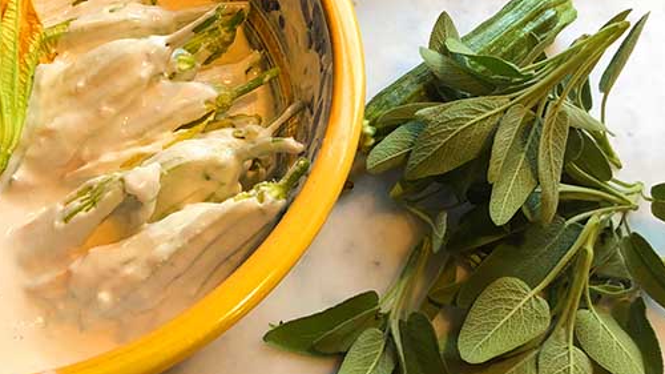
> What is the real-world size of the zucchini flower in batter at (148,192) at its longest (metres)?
about 0.124 metres
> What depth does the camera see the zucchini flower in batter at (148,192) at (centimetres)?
about 55.8 centimetres
